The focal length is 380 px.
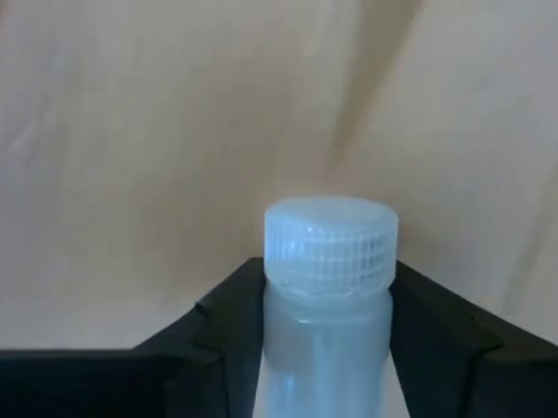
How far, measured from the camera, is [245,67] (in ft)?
0.326

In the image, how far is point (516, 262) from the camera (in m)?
0.122

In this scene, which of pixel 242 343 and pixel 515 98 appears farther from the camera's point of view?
pixel 515 98

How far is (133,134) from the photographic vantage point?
0.100 metres

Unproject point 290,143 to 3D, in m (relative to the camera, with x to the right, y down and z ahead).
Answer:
(0.003, -0.018, 0.105)

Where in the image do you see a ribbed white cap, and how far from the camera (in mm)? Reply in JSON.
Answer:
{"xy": [330, 244], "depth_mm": 82}

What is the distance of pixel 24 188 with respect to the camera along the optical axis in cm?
10.0

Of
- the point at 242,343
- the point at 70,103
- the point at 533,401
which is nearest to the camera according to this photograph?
the point at 533,401

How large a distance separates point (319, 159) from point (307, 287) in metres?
0.039

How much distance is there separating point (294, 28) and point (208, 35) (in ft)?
0.073

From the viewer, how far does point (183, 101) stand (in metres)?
0.100

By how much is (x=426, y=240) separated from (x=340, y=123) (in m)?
0.046

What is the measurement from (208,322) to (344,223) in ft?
0.119

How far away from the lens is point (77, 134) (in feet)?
0.323

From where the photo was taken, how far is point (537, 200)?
0.118 meters

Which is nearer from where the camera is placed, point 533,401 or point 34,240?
point 533,401

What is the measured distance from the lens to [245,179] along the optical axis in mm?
106

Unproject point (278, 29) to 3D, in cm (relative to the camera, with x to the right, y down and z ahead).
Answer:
(0.0, -4.7, 9.8)
